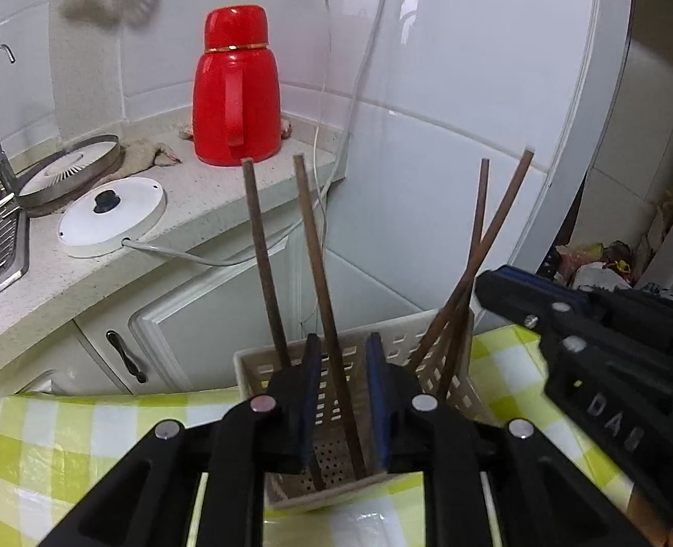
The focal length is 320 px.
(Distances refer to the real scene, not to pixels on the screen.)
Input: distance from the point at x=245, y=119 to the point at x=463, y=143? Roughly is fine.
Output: The distance is about 0.28m.
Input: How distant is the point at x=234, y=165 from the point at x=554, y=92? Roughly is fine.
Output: approx 0.42m
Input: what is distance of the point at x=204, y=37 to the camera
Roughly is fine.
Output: Estimated at 0.32m.
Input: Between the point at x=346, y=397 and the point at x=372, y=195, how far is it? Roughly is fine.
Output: Approximately 0.40m.
